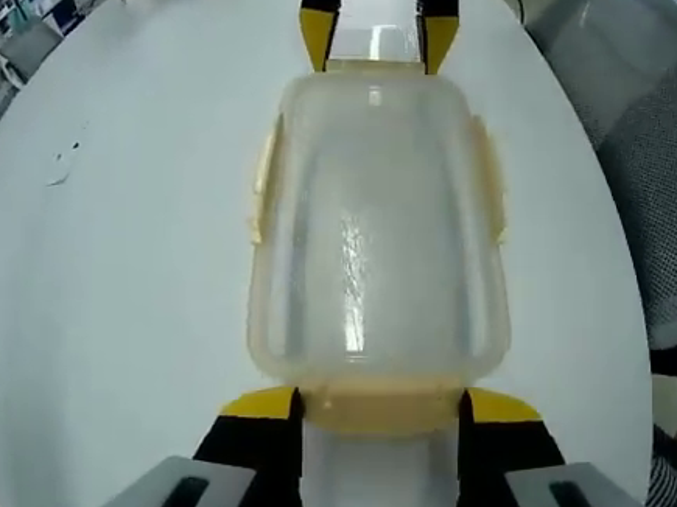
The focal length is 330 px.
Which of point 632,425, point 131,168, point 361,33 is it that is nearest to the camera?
point 632,425

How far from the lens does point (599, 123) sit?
259mm

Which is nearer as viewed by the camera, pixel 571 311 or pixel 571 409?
pixel 571 409

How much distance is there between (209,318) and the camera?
0.209 m

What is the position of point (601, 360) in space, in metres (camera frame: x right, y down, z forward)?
(0.178, 0.078, 0.166)

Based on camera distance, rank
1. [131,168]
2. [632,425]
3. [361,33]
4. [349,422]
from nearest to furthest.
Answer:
[349,422]
[632,425]
[131,168]
[361,33]

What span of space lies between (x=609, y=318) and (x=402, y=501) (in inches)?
7.49

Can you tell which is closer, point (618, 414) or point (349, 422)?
point (349, 422)

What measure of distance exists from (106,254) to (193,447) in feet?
0.578

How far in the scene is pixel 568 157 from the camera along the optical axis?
0.232m

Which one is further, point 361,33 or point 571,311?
point 361,33

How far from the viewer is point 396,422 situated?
0.366 feet

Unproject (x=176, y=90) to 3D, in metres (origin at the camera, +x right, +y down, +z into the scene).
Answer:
(-0.195, -0.182, 0.317)

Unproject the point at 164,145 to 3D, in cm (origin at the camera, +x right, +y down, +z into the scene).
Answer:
(-17.5, -10.2, 28.1)

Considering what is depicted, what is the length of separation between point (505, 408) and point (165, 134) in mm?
348

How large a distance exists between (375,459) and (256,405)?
10.9 centimetres

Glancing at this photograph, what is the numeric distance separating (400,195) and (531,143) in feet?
0.505

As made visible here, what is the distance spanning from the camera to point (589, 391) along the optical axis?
0.160m

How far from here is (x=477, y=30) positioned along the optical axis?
0.320 meters

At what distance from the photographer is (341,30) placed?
331 millimetres

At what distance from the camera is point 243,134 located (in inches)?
10.67

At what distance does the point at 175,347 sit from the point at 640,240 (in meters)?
0.389

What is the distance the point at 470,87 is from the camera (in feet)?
0.895
